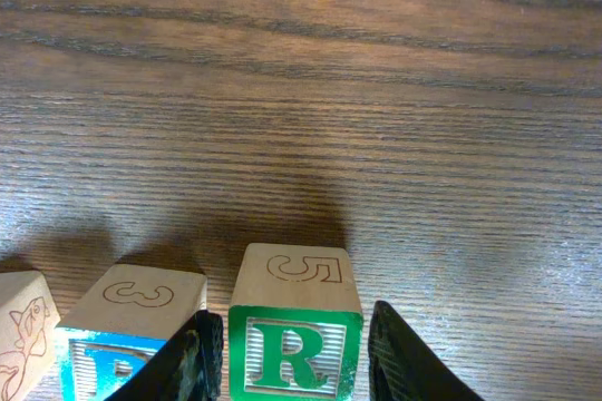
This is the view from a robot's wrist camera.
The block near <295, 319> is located 0.016 m from the end effector's fingertips.
